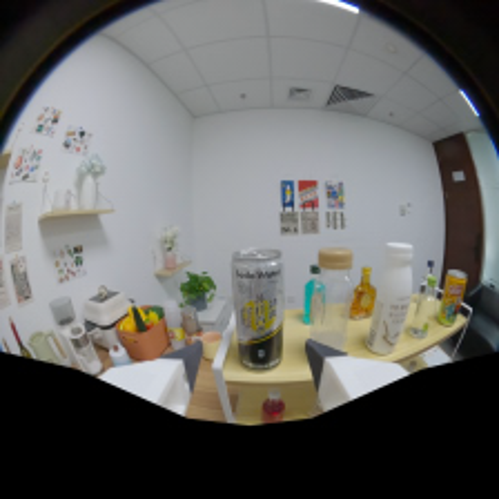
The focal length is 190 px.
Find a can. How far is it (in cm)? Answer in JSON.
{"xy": [257, 308], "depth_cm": 18.6}
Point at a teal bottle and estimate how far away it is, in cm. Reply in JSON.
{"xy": [315, 295], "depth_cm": 20.2}
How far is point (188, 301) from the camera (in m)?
1.36
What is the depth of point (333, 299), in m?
0.19
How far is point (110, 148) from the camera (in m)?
0.74
